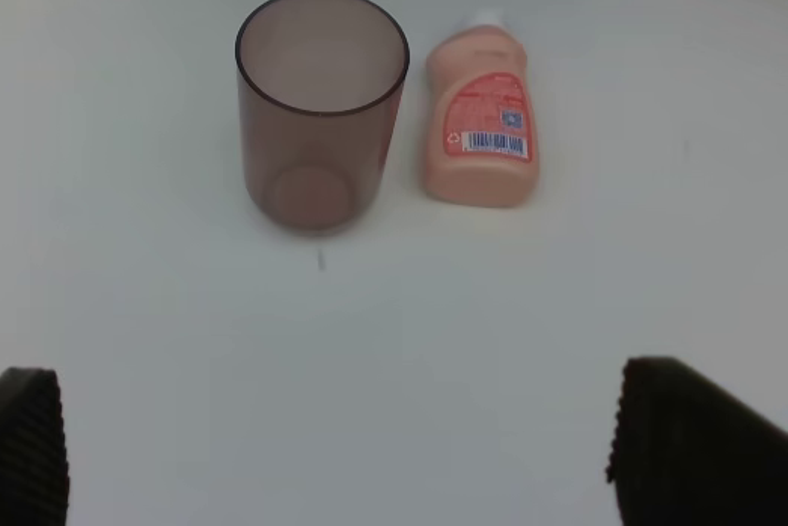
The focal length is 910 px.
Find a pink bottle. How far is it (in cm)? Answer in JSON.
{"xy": [481, 160], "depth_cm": 41.4}
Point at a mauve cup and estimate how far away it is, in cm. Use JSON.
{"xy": [321, 55], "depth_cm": 37.5}
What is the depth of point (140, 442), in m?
0.36
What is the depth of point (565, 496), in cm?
35.3
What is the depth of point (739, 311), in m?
0.41
